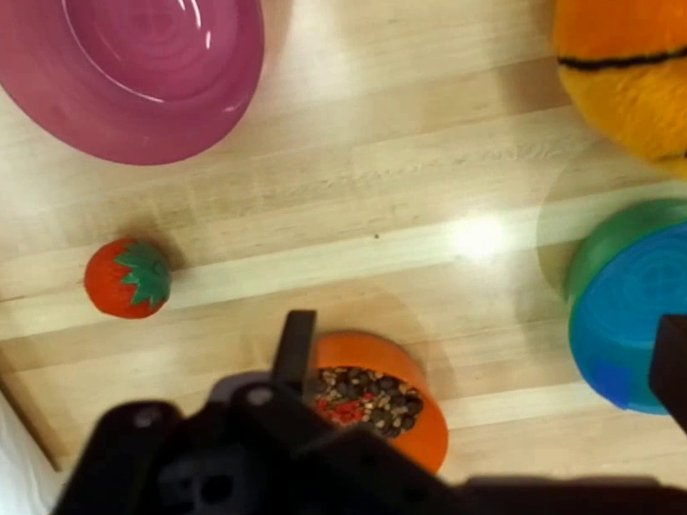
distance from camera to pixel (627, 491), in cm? Looks like 9.1 centimetres.
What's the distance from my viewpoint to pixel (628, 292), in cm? Somewhere near 34.7 centimetres.
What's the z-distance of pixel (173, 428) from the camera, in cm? Approximately 10.5 centimetres.
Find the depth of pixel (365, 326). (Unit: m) Approximately 0.378 metres.
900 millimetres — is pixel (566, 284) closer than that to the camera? Yes
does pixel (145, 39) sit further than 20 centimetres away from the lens Yes
